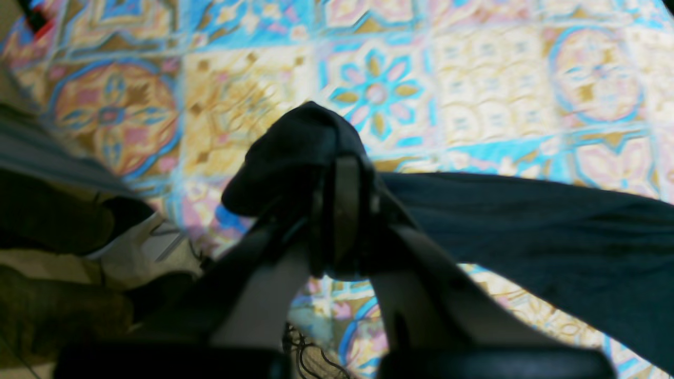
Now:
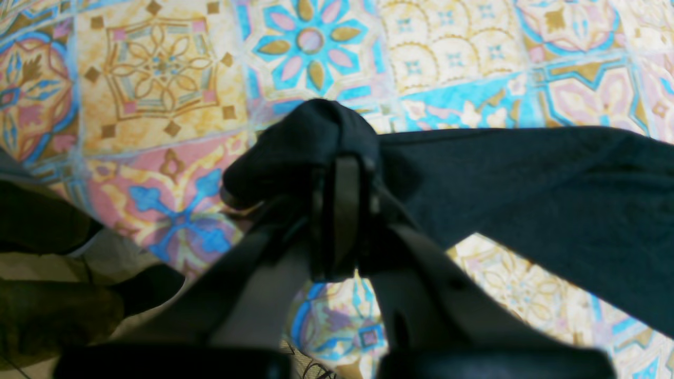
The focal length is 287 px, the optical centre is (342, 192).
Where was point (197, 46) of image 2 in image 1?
[282, 92]
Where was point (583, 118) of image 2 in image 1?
[605, 179]
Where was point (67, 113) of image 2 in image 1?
[171, 139]
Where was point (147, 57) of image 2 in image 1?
[241, 98]
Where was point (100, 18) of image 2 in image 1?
[207, 61]
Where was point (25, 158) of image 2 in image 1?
[127, 173]
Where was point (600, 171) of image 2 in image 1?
[621, 227]
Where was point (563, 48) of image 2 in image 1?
[591, 118]
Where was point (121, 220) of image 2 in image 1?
[204, 235]
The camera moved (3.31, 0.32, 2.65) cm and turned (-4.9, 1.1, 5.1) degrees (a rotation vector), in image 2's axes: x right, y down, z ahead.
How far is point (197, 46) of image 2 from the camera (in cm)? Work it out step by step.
In image 1: (282, 92)
Lens distortion: small
With the camera's turn undone = (282, 92) rotated by (4.9, -1.1, -5.1) degrees = (264, 69)
Parallax in x = 264 − 197 = 67 px
Pixels from centre = 264 − 342 = -78 px
Depth = (focal length × move right − pixels from centre × move ahead) ÷ parallax = (287 × 3.31 − (-78) × 2.65) ÷ 67 = (949.97 − (-206.7)) ÷ 67 = 1156.67 ÷ 67 = 17.3 cm
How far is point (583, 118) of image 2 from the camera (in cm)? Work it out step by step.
In image 1: (605, 179)
Lens distortion: small
With the camera's turn undone = (605, 179) rotated by (4.9, -1.1, -5.1) degrees = (595, 132)
Parallax in y = 132 − 118 = 14 px
Pixels from centre = 132 − 192 = -60 px
Depth = (focal length × move down − pixels from centre × move ahead) ÷ parallax = (287 × 0.32 − (-60) × 2.65) ÷ 14 = (91.84 − (-159)) ÷ 14 = 250.84 ÷ 14 = 17.9 cm
